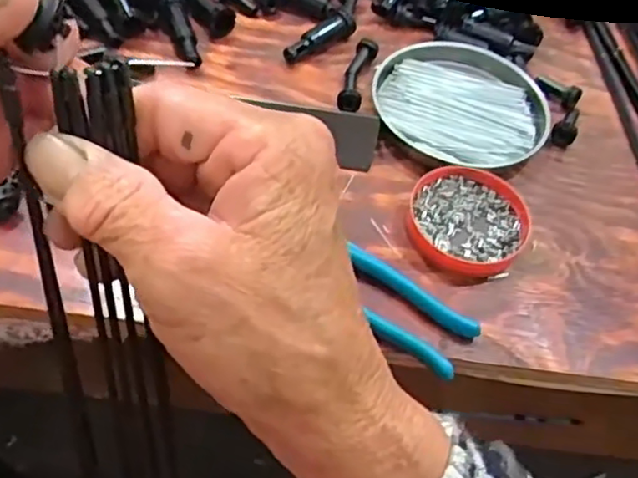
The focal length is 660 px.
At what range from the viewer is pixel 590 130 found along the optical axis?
0.533 metres

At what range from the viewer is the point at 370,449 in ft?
0.593

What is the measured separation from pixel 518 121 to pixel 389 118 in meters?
0.104

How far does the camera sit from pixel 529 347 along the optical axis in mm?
404

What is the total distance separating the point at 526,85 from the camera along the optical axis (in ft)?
1.762

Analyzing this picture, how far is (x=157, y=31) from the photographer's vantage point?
53.7 cm

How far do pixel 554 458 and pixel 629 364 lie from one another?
1022 millimetres

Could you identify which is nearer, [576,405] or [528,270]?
[528,270]

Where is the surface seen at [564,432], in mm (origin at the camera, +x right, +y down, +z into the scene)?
(486, 382, 1294)

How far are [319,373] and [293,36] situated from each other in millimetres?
442

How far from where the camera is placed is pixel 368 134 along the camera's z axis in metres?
0.472

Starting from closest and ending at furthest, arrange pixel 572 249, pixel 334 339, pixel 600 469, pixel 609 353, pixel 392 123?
pixel 334 339 < pixel 609 353 < pixel 572 249 < pixel 392 123 < pixel 600 469

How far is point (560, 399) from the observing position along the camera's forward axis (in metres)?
1.263

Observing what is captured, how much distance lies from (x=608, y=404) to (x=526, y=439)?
172 mm

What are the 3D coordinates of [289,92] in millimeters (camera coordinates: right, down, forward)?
(-23, -115, 515)

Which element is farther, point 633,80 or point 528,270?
point 633,80

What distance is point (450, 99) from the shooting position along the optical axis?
20.50 inches

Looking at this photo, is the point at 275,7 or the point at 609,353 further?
the point at 275,7

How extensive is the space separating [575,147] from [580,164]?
0.062ft

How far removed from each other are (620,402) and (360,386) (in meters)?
1.179

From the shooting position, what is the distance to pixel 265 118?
17.9 cm

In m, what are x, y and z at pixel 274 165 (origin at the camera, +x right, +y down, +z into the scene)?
(-0.012, -0.019, 0.173)

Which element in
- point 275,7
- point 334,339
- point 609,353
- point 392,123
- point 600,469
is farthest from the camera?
point 600,469
